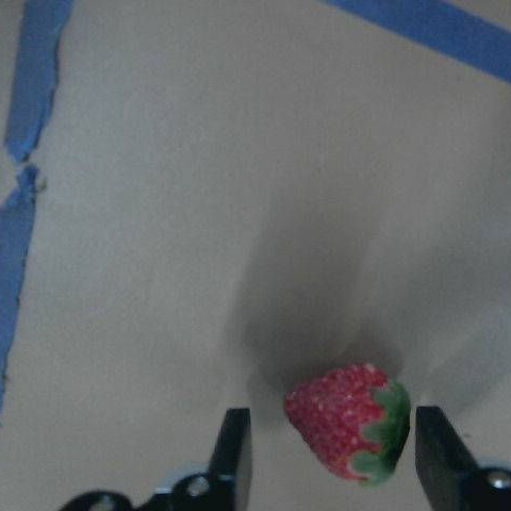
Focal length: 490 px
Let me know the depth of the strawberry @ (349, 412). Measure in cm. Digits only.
13.1
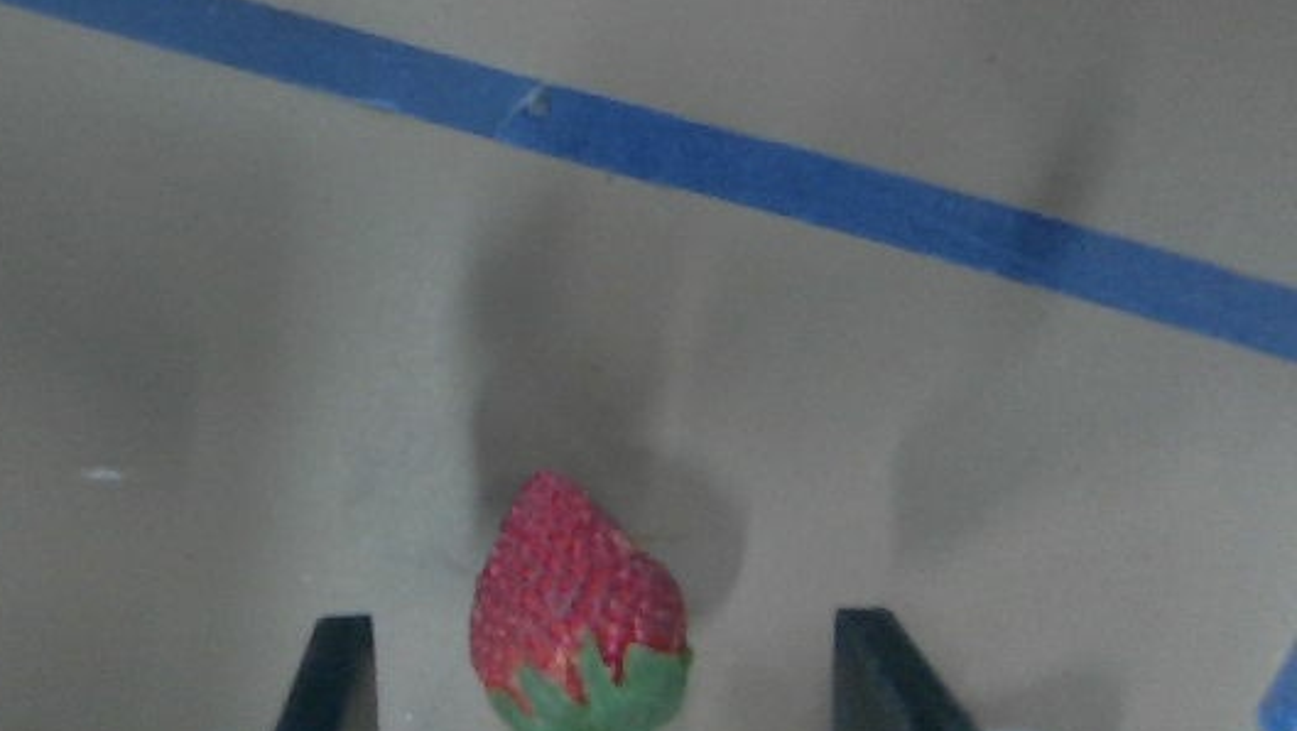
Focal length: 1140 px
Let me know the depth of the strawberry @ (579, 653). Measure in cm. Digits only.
14.9
